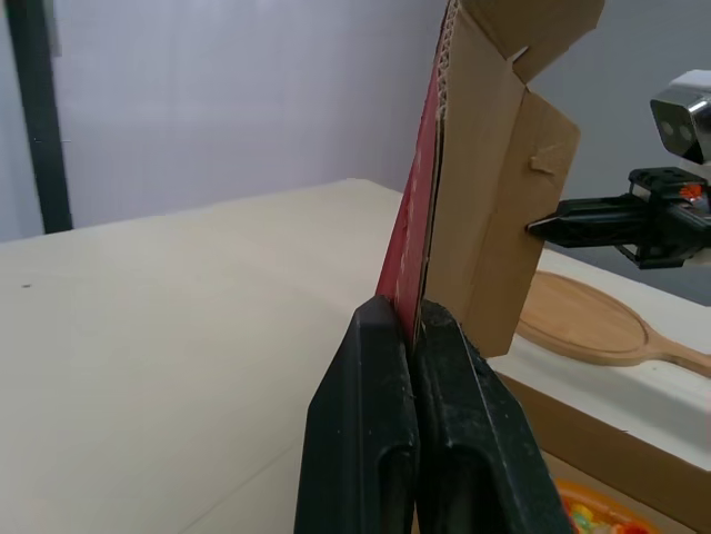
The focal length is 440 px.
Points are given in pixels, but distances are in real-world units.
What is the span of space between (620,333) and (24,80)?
0.820m

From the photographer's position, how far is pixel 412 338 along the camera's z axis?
2.87 inches

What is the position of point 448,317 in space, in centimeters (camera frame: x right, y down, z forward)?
(1.6, 0.9, 7.8)

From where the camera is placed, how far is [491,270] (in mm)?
281

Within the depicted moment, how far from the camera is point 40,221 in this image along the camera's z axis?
676 mm

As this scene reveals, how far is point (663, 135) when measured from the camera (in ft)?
0.883

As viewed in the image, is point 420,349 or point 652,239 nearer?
point 420,349

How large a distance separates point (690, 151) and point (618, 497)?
0.713 feet

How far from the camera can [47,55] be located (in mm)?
595

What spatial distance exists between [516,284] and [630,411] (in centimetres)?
19.7

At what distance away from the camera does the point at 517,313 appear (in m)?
0.316

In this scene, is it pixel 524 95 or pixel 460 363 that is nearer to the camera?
pixel 460 363

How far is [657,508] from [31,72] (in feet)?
2.682

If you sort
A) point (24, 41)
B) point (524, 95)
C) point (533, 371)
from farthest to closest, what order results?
point (24, 41), point (533, 371), point (524, 95)

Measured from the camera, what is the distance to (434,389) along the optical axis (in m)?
0.063

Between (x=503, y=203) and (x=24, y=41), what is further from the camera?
(x=24, y=41)

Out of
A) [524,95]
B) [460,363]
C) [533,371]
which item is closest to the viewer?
[460,363]

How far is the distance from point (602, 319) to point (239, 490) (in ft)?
1.452

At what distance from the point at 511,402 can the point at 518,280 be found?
0.826ft

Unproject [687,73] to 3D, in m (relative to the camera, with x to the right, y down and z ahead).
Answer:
(0.193, -0.112, 0.255)

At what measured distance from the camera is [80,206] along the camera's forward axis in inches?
27.53

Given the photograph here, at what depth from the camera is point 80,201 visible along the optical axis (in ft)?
2.282

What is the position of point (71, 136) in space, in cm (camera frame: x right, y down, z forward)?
(-42.6, -19.4, 64.7)
